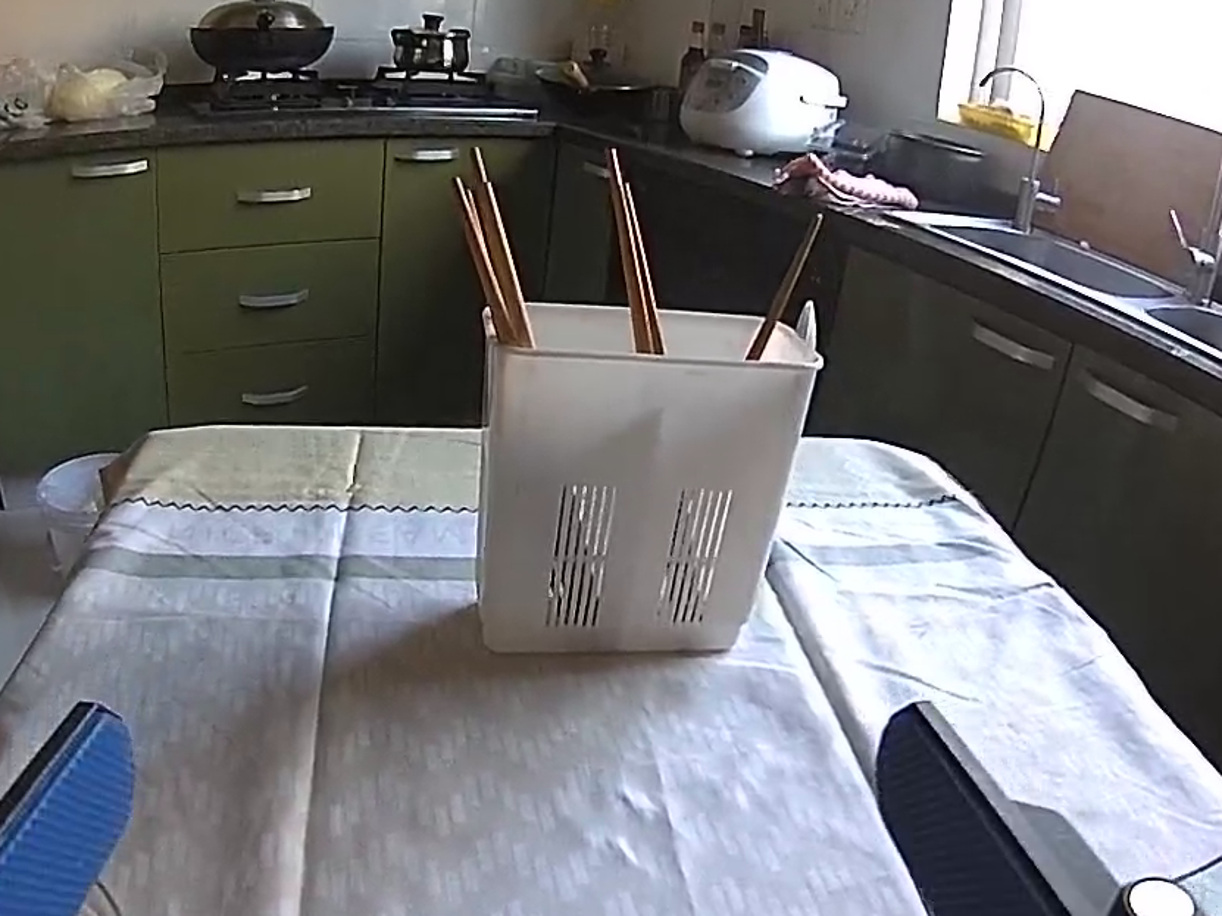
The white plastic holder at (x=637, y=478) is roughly 137 mm across.
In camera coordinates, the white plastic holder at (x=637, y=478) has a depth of 388 mm.
